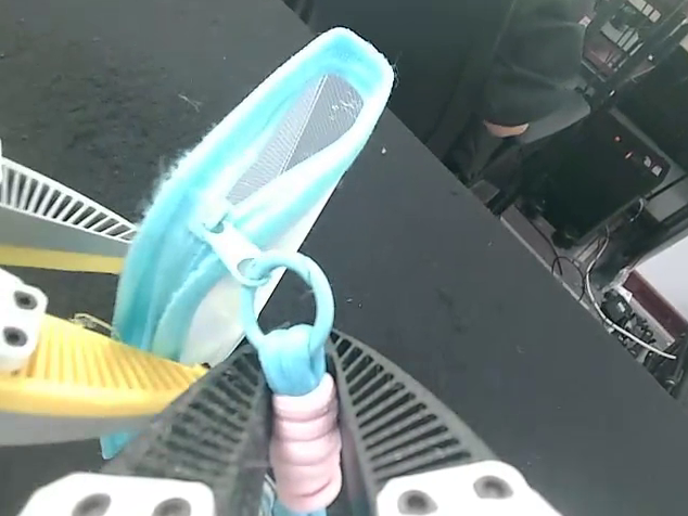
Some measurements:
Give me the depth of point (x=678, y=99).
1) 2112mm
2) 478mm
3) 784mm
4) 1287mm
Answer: 4) 1287mm
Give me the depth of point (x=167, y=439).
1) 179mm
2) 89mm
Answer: 2) 89mm
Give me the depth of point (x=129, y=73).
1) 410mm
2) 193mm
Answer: 1) 410mm
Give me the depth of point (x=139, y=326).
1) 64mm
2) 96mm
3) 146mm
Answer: 3) 146mm
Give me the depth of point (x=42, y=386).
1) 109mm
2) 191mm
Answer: 1) 109mm
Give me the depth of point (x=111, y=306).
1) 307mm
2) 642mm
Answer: 1) 307mm
